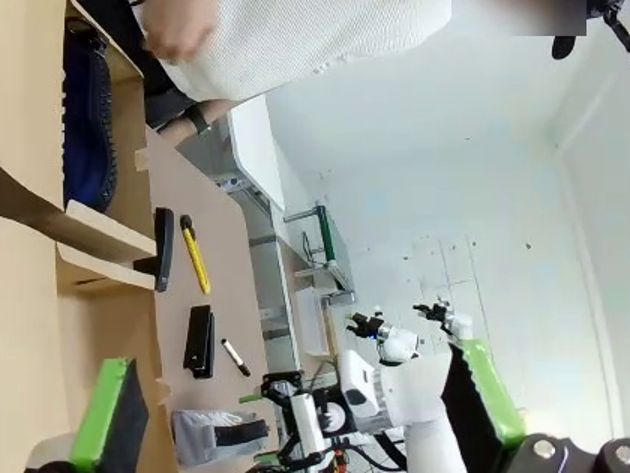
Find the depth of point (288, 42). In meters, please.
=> 0.858 meters
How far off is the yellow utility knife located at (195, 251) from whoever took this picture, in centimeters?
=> 93.3 centimeters
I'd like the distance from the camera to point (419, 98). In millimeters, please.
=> 3487 millimeters
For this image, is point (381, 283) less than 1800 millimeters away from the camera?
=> no
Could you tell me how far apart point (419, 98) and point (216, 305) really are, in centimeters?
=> 283.4 centimeters
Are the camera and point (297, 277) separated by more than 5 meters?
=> no
